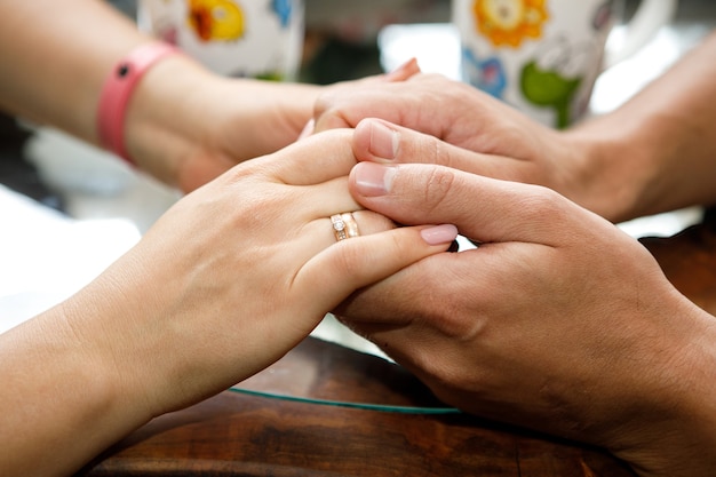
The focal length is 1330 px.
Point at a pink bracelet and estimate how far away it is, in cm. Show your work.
Position in the image: (124, 94)
Opposite edges: (103, 145), (146, 44)
Apparent size = sqrt((146 - 103)^2 + (145 - 44)^2) = 110 px
Actual size ≈ 5.3 cm
Distance from the camera = focal length * actual size / apparent size = 1330 * 5.3 / 110 = 64.1 cm
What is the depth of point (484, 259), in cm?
47.7
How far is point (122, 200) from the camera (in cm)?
61.8
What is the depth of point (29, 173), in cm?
63.6
